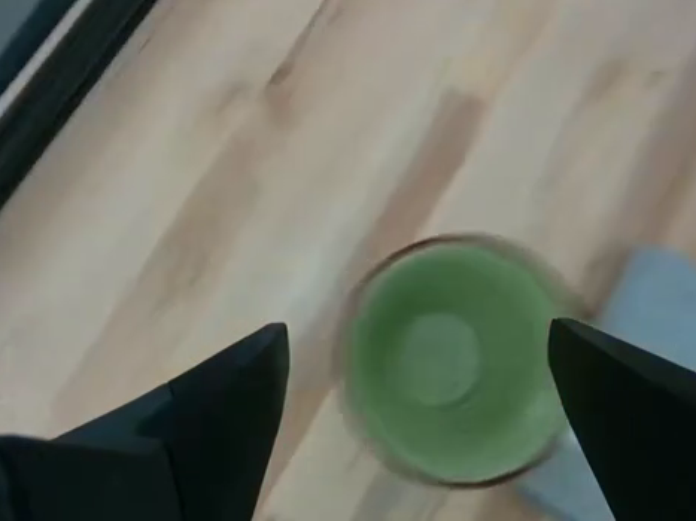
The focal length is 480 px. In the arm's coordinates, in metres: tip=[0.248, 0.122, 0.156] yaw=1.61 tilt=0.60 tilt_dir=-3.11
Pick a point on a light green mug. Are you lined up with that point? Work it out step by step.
Light green mug: at (446, 356)
Where the gripper would land if lowered vertically: (400, 355)
Error right in the picture ≈ 0.016 m
Error up in the picture ≈ 0.000 m
Picture right, in the arm's axes = (cos(yaw), sin(yaw)) = (cos(1.61), sin(1.61)) = (-0.039, 0.999)
Picture up, in the arm's axes = (-sin(yaw), cos(yaw)) = (-0.999, -0.039)
Move = error right · picture right + error up · picture up = 0.016 · (-0.039, 0.999) + 0.000 · (-0.999, -0.039) = (-0.001, 0.016) m
Goal = tip + move = (0.248, 0.122) + (-0.001, 0.016) = (0.247, 0.138) m
Length of the move = √((-0.001)² + 0.016²) = 0.016 m
Lined up (within 0.02 m)? 0.016 < 0.02, so yes
